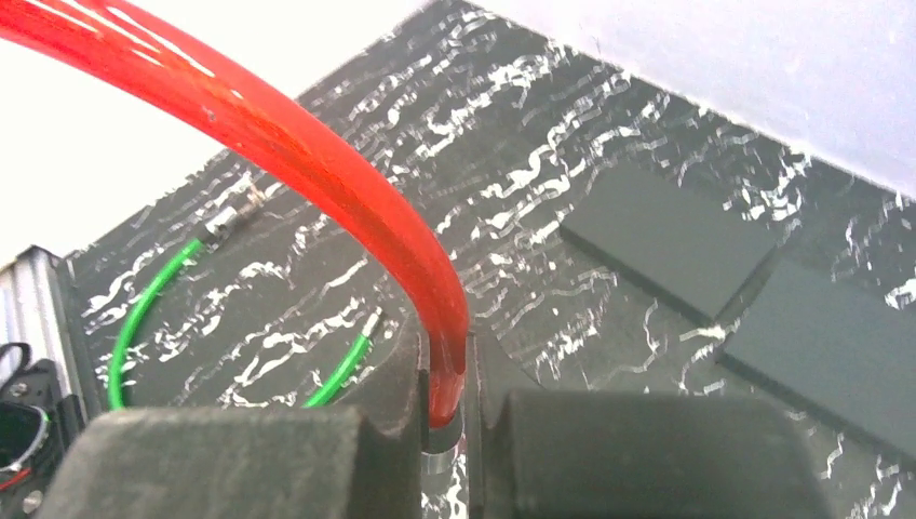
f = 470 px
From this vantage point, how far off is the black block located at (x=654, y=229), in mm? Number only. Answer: 421
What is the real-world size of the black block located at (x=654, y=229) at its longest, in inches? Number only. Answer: 6.1
